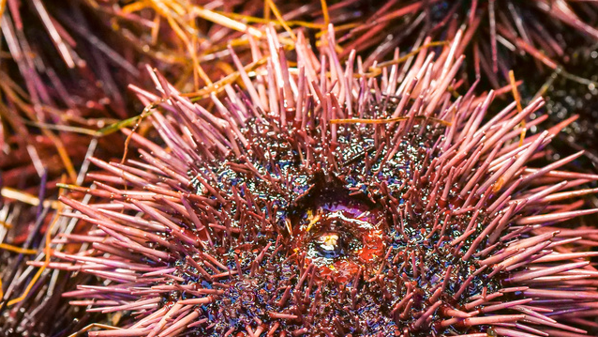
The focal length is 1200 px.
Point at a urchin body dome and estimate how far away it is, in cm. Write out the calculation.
Pixel: (336, 277)
Edges: (75, 296), (596, 250)
Apparent size = √((596 - 75)² + (296 - 250)²) = 523 px
Physical size ≈ 11.5 cm
Depth = focal length · physical size / apparent size = 1200 · 11.5 / 523 = 26.4 cm
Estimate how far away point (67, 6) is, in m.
0.34
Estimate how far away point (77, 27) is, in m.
0.34
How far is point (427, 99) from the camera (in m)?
0.28
